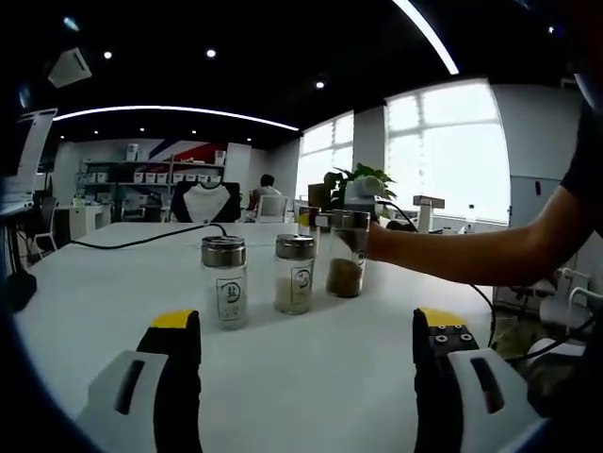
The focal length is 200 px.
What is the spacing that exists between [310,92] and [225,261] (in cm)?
363.3

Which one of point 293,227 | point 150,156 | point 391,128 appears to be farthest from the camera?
point 150,156

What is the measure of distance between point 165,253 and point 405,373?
0.49m

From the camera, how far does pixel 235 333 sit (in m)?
0.16

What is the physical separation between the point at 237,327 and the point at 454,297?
12.50 inches

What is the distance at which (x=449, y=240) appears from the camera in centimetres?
23.7

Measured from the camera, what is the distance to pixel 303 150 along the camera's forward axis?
14.061 ft

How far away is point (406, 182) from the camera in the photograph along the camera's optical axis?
2.31 metres

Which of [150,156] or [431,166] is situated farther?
[150,156]

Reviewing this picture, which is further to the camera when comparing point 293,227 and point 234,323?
point 293,227

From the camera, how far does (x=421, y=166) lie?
2116 mm

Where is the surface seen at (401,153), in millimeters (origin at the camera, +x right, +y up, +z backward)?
(1267, 982, -2346)

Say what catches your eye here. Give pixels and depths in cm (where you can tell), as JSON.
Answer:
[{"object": "white table", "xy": [85, 282]}, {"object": "labelled bottle", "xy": [227, 282], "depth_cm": 16.0}]

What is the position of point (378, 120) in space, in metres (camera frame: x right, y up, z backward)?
(1.060, 1.599, -2.566)

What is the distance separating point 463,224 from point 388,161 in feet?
4.40

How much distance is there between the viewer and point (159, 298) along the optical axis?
18.5 cm

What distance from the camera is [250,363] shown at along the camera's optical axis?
12.3 centimetres

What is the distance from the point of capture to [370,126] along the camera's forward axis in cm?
270.1
